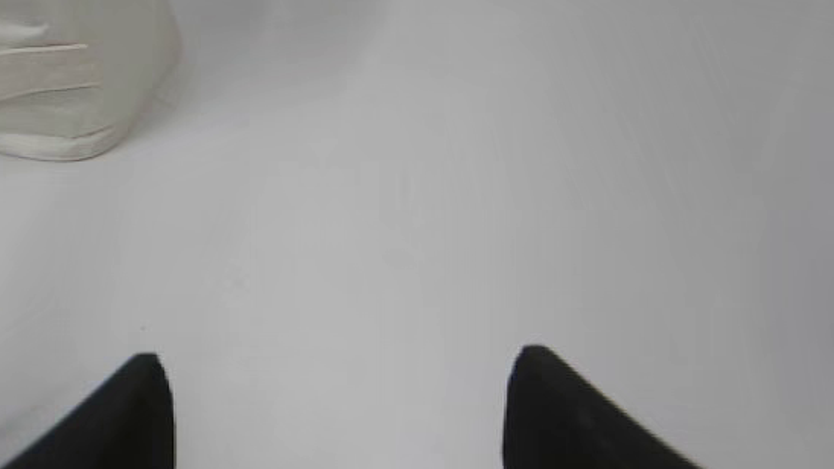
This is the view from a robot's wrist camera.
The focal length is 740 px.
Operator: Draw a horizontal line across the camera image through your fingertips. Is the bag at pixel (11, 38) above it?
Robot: Yes
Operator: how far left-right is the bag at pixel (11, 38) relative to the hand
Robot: 15.5 cm to the left
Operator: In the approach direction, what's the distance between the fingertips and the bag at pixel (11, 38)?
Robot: About 28.0 cm
